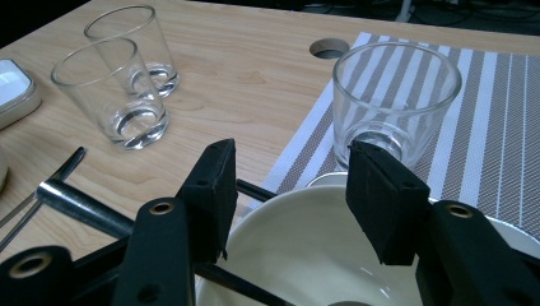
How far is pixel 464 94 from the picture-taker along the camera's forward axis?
0.266 metres

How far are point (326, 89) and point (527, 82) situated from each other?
0.624 ft

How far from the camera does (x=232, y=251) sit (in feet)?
0.431

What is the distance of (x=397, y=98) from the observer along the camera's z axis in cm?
21.6

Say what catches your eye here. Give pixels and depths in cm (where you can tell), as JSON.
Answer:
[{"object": "clear glass", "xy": [395, 102]}, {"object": "thin dark utensil", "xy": [255, 190], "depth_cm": 19.9}]

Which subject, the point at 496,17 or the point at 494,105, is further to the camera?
the point at 496,17

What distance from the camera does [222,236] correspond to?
0.079m

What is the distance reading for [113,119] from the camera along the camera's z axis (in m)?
0.243

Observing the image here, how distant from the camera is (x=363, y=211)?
0.294 feet

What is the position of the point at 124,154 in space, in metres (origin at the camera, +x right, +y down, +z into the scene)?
(-0.146, 0.002, 0.277)

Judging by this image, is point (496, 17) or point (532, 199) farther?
point (496, 17)

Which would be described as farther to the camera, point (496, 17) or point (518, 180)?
point (496, 17)

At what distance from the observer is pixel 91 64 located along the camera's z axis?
262 millimetres

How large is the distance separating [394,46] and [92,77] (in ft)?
0.884

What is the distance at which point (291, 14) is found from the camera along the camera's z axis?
42.3 cm

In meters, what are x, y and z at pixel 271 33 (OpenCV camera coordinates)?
(0.004, -0.169, 0.393)

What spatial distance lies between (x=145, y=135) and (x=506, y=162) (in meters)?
0.313

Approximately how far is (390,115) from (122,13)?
0.309 meters
